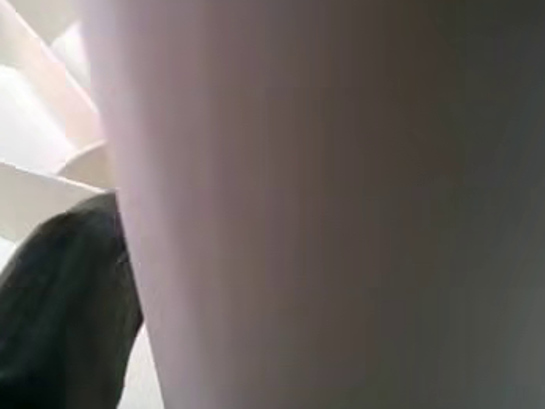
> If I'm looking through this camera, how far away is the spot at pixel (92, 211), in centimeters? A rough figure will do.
8cm
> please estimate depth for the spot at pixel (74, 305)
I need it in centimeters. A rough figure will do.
6cm
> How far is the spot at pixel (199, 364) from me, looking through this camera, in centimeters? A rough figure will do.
6cm
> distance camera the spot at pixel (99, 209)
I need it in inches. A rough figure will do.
3in
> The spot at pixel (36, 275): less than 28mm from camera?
no
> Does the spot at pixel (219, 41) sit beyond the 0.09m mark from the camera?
no
